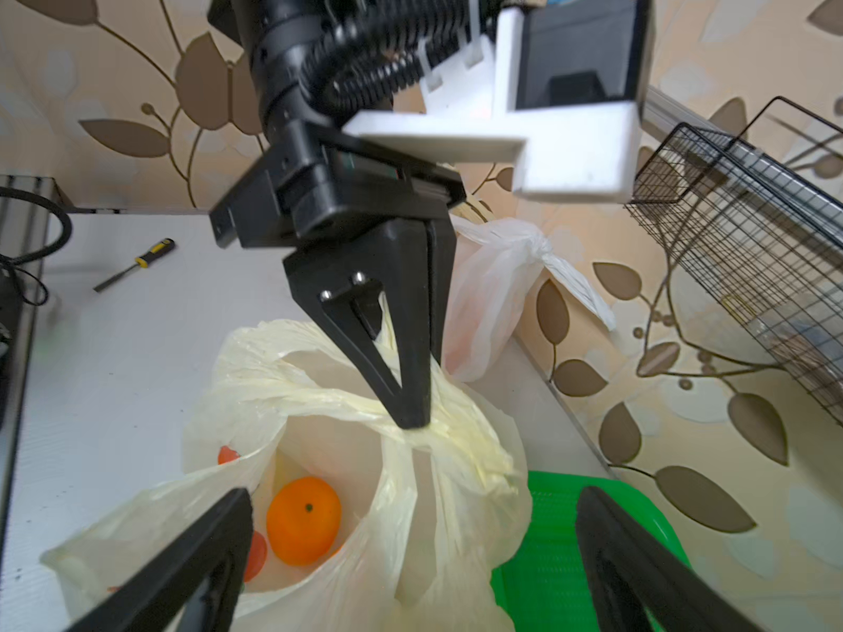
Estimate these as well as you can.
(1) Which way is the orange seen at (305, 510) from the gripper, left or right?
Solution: Left.
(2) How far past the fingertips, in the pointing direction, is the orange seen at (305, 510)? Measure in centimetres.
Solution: Approximately 17.8 centimetres.
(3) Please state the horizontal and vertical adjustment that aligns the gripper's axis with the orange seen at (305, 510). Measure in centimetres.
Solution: Left by 11.1 centimetres, then down by 24.9 centimetres.
